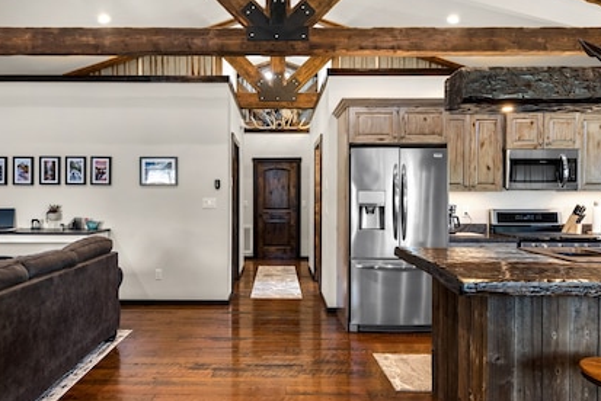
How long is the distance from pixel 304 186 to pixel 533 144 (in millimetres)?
4741

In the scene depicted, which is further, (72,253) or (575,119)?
(575,119)

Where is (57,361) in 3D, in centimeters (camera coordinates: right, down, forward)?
(-160, 106, 287)

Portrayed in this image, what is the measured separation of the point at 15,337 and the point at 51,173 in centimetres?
346

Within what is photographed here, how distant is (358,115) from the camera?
4.55m

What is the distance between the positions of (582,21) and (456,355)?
12.2 ft

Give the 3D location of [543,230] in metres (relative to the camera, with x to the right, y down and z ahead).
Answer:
(2.74, 0.34, 5.34)

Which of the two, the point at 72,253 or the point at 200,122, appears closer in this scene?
the point at 72,253

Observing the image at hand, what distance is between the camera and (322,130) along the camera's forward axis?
20.6 feet

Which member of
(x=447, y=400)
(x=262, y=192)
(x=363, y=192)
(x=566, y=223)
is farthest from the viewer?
(x=262, y=192)

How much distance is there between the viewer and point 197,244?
5479 millimetres

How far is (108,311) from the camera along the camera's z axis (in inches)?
150

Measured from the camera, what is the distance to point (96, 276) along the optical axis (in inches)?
138

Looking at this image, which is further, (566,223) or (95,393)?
(566,223)

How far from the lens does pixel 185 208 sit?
547 centimetres

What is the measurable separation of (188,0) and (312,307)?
3.69 meters

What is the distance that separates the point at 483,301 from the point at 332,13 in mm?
4189

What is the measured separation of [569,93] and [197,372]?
2.96 meters

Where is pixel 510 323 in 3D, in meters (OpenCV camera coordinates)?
(1.06, 0.63, 2.39)

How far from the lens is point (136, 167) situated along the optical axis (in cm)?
542

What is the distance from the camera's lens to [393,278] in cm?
446

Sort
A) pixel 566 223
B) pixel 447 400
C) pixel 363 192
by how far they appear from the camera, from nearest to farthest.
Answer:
pixel 447 400 < pixel 363 192 < pixel 566 223

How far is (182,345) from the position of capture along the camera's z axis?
12.9 ft
